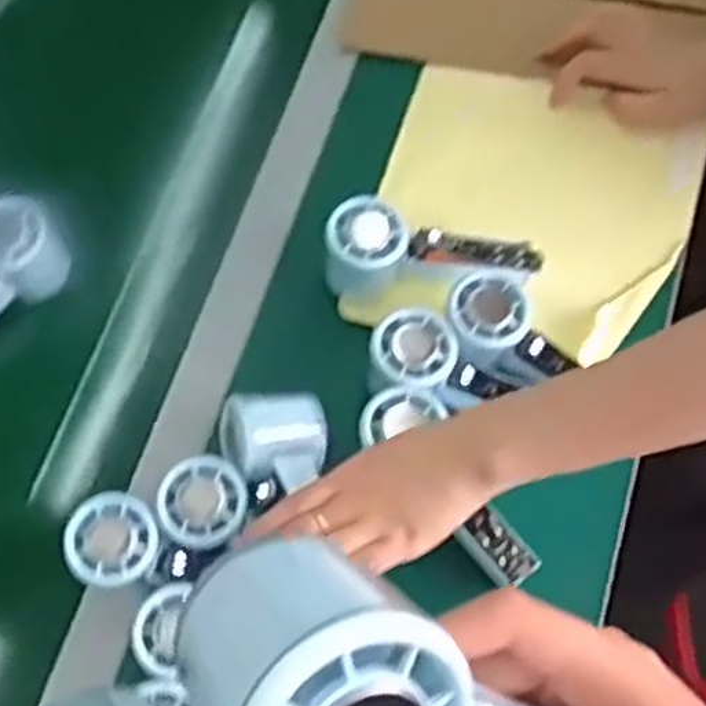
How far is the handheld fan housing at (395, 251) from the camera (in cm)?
67.4
